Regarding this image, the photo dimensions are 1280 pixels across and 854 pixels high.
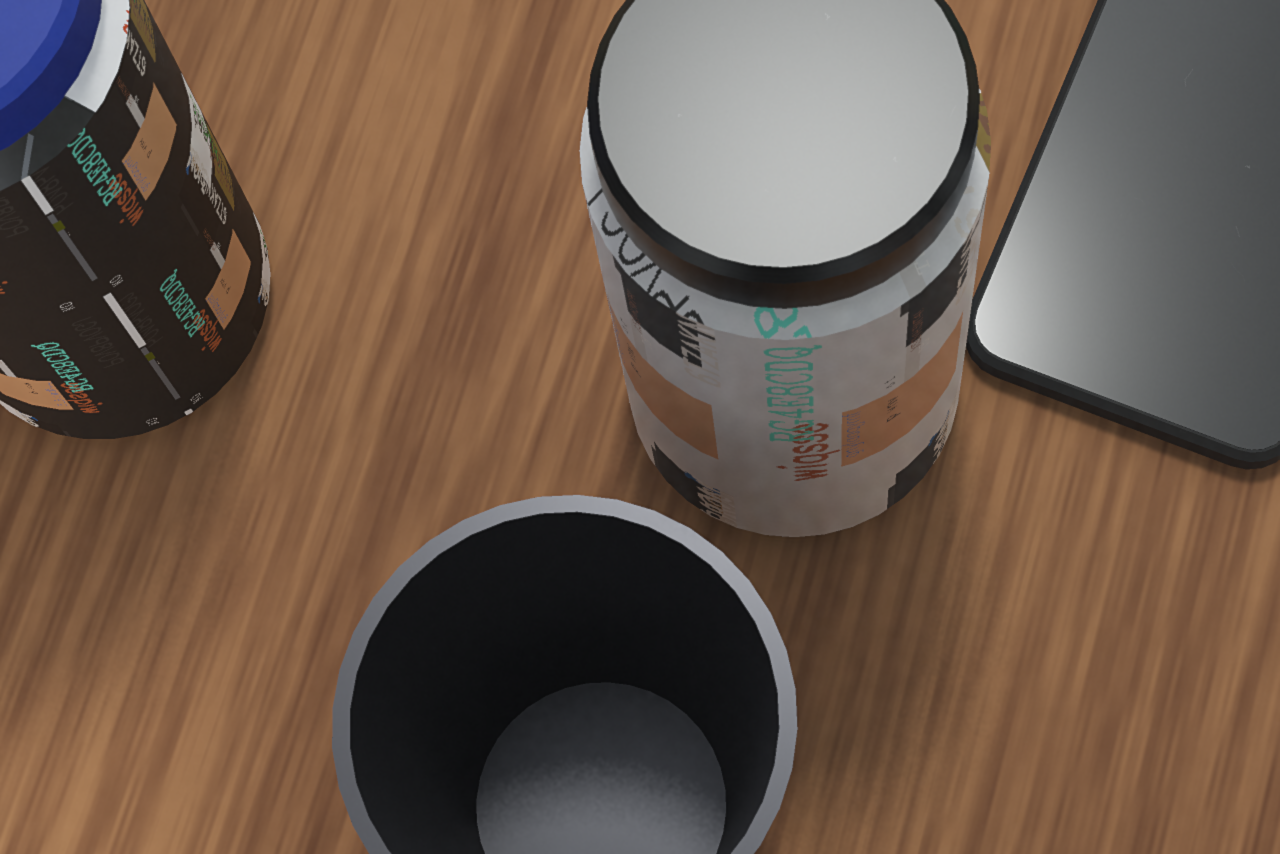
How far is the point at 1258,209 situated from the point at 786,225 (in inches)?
6.83

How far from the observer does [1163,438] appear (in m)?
0.557

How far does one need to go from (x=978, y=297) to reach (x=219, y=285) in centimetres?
15.3

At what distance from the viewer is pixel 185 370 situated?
55.1 cm

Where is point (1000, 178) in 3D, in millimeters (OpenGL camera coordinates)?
(76, 52, -580)

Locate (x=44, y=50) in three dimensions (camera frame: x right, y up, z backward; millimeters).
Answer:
(-95, 60, -438)

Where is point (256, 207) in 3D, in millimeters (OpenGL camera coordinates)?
(-82, 47, -589)

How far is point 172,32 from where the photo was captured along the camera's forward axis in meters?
0.603

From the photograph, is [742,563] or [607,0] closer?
[742,563]

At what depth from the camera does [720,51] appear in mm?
437

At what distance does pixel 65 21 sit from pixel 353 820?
0.139 metres

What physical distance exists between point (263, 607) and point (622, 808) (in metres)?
0.085

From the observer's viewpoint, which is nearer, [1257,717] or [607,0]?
[1257,717]

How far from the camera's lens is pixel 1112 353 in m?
0.558

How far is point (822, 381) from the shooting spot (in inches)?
18.24

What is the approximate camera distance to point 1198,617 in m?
0.548

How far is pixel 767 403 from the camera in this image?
0.474m

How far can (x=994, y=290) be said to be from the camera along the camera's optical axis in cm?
56.4

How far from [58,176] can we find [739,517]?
15.7 cm

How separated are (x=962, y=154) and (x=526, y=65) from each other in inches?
7.29
